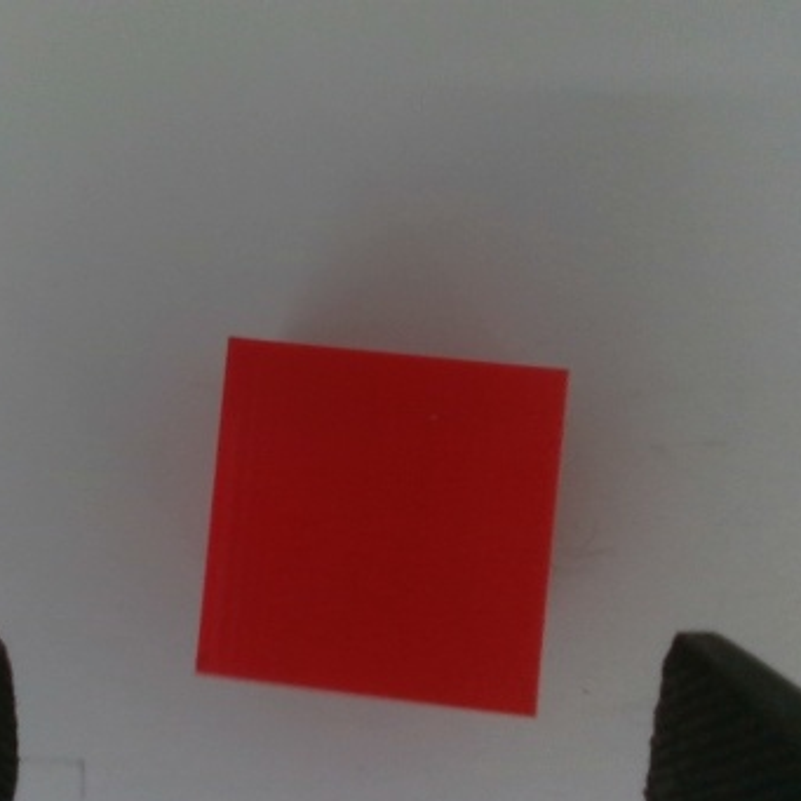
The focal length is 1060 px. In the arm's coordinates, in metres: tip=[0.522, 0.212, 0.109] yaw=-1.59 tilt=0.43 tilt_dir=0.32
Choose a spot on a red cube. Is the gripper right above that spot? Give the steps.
Red cube: pixel (381, 524)
Going straight down, the gripper lands at: (360, 652)
Gap right in the image ≈ 0.004 m
Gap up in the image ≈ 0.019 m
Image right, in the arm's axes = (cos(yaw), sin(yaw)) = (cos(-1.59), sin(-1.59)) = (-0.019, -1.000)
Image up, in the arm's axes = (-sin(yaw), cos(yaw)) = (1.000, -0.019)
Move = gap right × image right + gap up × image up = 0.004 × (-0.019, -1.000) + 0.019 × (1.000, -0.019) = (0.019, -0.004) m
Goal = tip + move = (0.522, 0.212) + (0.019, -0.004) = (0.541, 0.208) m
Distance to move = √(0.019² + (-0.004)²) = 0.019 m
Lined up (within 0.02 m)? 0.019 < 0.02, so yes
